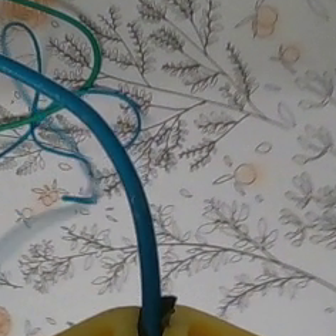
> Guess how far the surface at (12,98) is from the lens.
10.9 inches
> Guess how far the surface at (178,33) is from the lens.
9.9 inches
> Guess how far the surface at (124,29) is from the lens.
10.2 inches
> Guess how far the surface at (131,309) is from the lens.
3.6 inches
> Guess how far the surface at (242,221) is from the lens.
9.6 inches
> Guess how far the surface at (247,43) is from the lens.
9.6 inches
